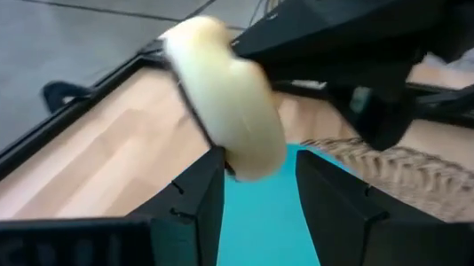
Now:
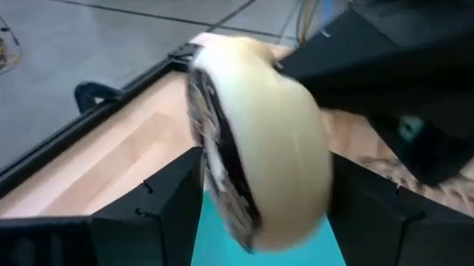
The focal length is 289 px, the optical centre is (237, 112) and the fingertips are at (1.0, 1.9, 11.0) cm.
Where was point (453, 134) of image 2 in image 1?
[387, 99]
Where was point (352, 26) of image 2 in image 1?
[295, 9]
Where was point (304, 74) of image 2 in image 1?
[253, 52]
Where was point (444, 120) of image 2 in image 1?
[378, 86]
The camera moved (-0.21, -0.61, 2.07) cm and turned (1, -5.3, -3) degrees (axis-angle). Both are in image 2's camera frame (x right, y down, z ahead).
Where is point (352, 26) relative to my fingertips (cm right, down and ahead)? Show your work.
In image 1: (295, 9)
Lens distortion: small
With the camera's turn undone = (295, 9) rotated by (-1, 5.3, 3) degrees = (328, 16)
Parallax in x = 328 - 352 = -24 px
Pixels from centre = 328 - 237 = 91 px
Depth = (focal length * move right - pixels from centre * move ahead) / parallax = (289 * (-0.21) - 91 * 2.07) / (-24) = (-60.69 - 188.37) / (-24) = -249.06 / (-24) = 10.4 cm
Right of the camera = (x - centre x) * depth / focal length = (352 - 237) * 10.4 / 289 = 4.1 cm
Down from the camera = (y - centre y) * depth / focal length = (26 - 112) * 10.4 / 289 = -3.1 cm
Offset = (right, down, depth) - fingertips = (4.1, -3.1, 10.4) - (1.0, 1.9, 11.0) = (3.1, -5.0, -0.6) cm
Is that point where the fingertips would close? no
